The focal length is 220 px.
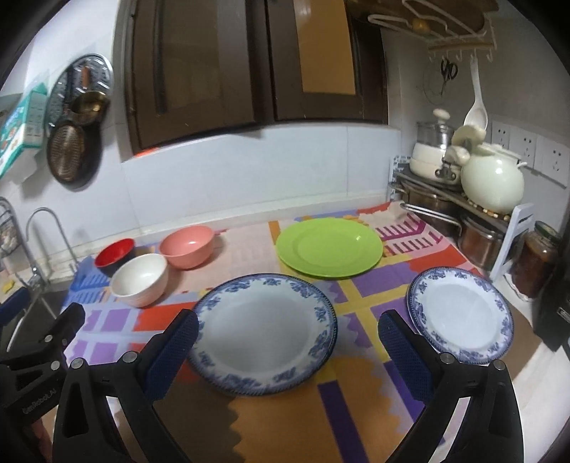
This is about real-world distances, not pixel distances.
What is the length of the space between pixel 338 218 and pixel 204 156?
36.9 centimetres

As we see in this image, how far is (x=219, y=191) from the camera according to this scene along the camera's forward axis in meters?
0.511

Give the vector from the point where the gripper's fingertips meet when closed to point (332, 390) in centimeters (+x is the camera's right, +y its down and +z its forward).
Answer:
(4.9, 13.0, 7.9)

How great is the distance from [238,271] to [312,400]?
0.904 ft

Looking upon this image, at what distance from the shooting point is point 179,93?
403 mm

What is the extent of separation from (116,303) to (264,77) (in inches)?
24.75

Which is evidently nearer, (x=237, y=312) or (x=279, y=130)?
(x=237, y=312)

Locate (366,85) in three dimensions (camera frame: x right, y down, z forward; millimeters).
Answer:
(229, -471, 493)

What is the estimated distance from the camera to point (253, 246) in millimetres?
485

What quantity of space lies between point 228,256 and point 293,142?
0.307m

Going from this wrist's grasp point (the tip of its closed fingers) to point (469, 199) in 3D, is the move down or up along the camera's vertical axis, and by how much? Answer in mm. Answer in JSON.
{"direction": "up", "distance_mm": 131}

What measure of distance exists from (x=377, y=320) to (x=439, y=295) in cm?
12.9

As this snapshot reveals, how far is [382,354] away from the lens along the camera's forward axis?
239 mm

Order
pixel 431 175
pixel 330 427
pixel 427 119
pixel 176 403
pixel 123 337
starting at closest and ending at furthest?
pixel 330 427
pixel 176 403
pixel 123 337
pixel 431 175
pixel 427 119

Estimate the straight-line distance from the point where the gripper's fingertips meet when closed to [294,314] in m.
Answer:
0.195

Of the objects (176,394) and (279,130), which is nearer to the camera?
(176,394)

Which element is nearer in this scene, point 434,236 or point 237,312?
point 237,312

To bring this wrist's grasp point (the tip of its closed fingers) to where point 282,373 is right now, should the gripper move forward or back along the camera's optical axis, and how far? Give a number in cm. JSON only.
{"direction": "forward", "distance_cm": 9.8}

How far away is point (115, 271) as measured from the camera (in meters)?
0.368

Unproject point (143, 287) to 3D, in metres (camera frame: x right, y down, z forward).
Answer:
(-0.294, 0.087, 0.370)

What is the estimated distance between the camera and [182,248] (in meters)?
0.464

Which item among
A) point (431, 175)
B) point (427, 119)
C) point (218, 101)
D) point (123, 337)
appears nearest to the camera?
point (123, 337)

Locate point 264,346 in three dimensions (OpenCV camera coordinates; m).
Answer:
(-0.033, 0.135, 0.270)

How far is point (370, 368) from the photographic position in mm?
226

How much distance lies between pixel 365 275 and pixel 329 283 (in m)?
0.069

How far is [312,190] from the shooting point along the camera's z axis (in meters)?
0.565

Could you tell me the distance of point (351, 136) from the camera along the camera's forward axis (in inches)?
19.96
